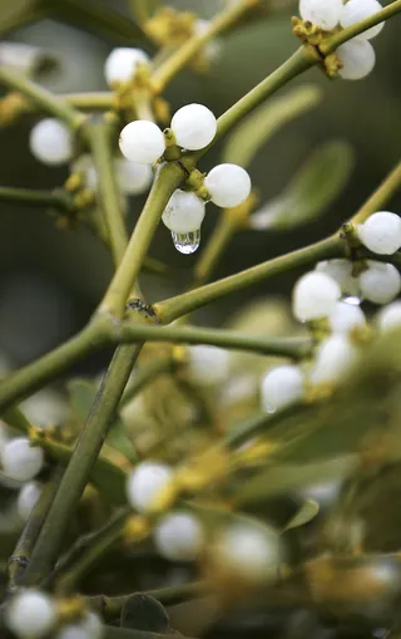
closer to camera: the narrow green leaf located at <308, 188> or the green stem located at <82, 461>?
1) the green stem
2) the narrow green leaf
1) the green stem
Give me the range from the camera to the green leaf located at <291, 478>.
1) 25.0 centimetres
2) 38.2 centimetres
1) 25.0 centimetres
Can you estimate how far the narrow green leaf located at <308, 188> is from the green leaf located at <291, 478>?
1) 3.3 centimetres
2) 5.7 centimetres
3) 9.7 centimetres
3) 9.7 centimetres
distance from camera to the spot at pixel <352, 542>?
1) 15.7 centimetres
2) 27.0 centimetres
2) 27.0 centimetres
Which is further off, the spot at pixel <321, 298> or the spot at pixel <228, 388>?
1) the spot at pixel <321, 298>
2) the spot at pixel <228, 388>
2) the spot at pixel <228, 388>
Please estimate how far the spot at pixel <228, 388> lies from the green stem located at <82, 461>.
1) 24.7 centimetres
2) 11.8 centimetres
2) 11.8 centimetres
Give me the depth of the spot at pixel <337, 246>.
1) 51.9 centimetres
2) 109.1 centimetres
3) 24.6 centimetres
3) 24.6 centimetres
